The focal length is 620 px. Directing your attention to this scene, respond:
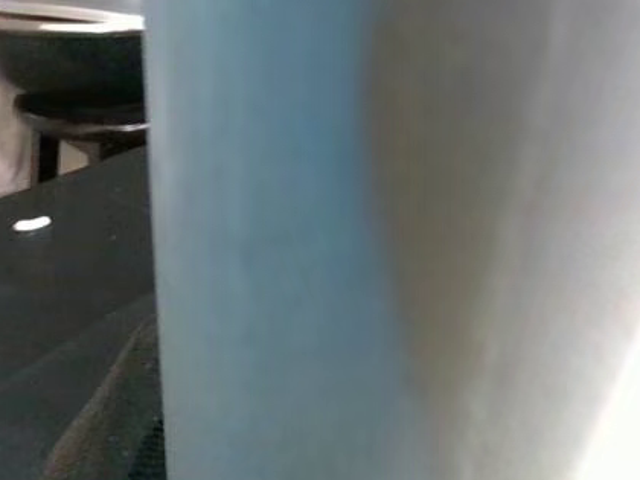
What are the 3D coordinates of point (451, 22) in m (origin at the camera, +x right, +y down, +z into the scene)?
(0.011, -0.018, 0.050)

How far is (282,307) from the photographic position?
6.1cm

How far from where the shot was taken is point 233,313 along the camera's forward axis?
62 mm

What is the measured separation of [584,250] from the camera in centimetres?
5.7

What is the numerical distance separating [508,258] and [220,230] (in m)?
0.027

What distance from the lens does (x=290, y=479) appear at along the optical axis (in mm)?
66

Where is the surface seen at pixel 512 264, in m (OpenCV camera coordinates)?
(0.017, 0.002, 0.058)

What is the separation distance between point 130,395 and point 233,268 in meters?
0.022

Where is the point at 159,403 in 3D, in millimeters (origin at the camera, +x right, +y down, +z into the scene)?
(-18, 18, 71)

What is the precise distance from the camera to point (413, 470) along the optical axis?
6.5 centimetres

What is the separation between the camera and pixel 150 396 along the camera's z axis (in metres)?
0.071

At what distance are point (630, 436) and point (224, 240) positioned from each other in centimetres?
4.5

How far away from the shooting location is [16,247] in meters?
0.349

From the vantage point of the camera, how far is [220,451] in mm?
66

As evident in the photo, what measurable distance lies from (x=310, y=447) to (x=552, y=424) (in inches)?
0.94

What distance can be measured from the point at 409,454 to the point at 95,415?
34 mm

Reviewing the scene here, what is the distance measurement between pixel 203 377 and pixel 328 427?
14 mm

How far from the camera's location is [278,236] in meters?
0.058
